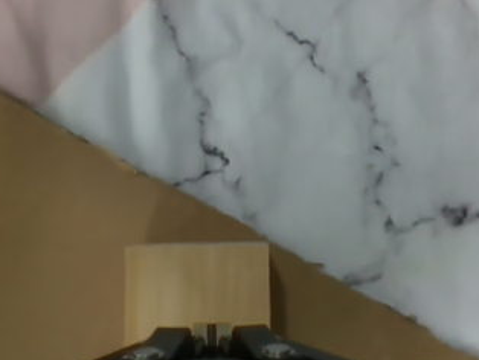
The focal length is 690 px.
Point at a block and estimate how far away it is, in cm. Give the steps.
Position in the image: (197, 281)
Edges: (125, 294), (269, 290)
Apparent size = sqrt((269 - 125)^2 + (294 - 290)^2) = 144 px
True size ≈ 5.9 cm
Depth = focal length * true size / apparent size = 690 * 5.9 / 144 = 28.3 cm
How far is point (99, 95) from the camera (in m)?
0.353
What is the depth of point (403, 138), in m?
0.348
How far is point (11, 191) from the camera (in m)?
0.344
